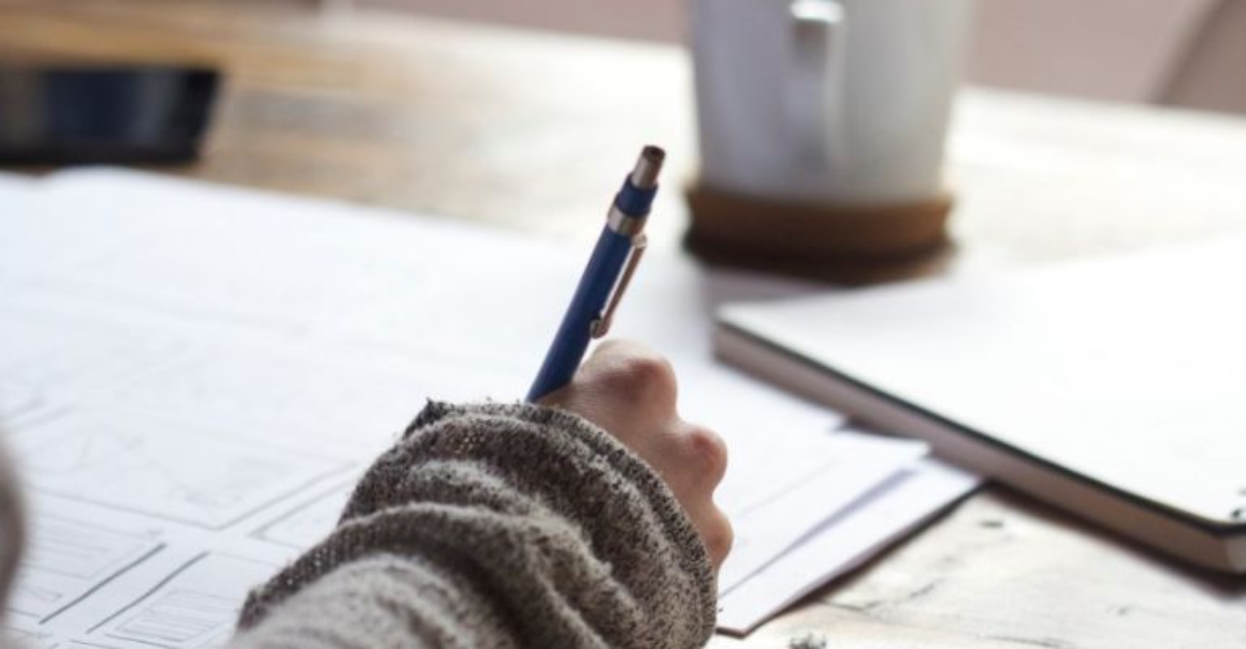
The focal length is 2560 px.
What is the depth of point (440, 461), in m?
0.627
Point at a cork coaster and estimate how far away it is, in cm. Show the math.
Position in the image: (812, 229)
Edge pixels: (688, 229), (945, 232)
Apparent size = √((945 - 688)² + (232 - 229)²) = 257 px
Real size ≈ 10.1 cm
Distance from the camera = focal length × real size / apparent size = 2560 × 10.1 / 257 = 100.6 cm
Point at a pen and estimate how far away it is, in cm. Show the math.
Position in the image: (602, 276)
Edge pixels: (534, 399), (661, 150)
Apparent size = √((661 - 534)² + (399 - 150)²) = 280 px
Real size ≈ 7.4 cm
Distance from the camera = focal length × real size / apparent size = 2560 × 7.4 / 280 = 67.7 cm
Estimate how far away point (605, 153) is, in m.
1.187
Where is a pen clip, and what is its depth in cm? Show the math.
Position in the image: (620, 286)
Edge pixels: (596, 336), (643, 232)
Apparent size = √((643 - 596)² + (336 - 232)²) = 114 px
Real size ≈ 3.0 cm
Distance from the camera = focal length × real size / apparent size = 2560 × 3.0 / 114 = 67.4 cm
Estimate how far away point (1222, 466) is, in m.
0.740
